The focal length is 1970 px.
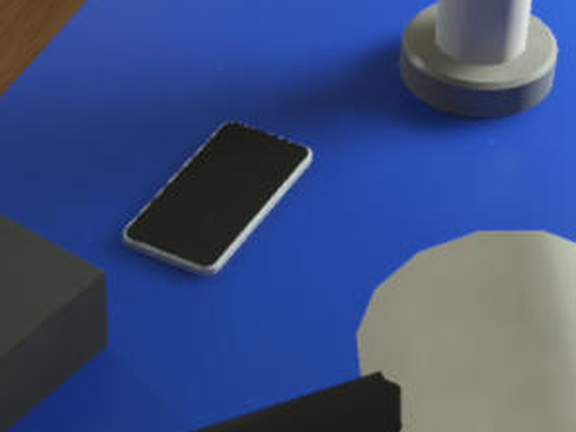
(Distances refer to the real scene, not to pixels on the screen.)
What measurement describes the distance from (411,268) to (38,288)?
605 mm

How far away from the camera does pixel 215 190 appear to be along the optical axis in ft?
4.727

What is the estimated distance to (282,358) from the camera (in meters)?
1.323

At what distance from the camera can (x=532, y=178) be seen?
1.476 m

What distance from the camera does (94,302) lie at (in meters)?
1.288

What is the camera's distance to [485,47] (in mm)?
1513

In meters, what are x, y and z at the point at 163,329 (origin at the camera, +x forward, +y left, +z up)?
(1.341, 0.085, -0.077)

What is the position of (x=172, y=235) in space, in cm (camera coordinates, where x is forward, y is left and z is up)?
(140.2, 8.2, -1.4)

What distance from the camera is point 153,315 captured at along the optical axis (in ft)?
4.431

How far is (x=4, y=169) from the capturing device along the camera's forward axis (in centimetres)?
146.5

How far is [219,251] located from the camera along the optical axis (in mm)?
1391

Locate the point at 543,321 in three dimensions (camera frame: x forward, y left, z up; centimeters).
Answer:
(66.1, -8.6, -3.5)

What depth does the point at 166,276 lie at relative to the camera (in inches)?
54.37
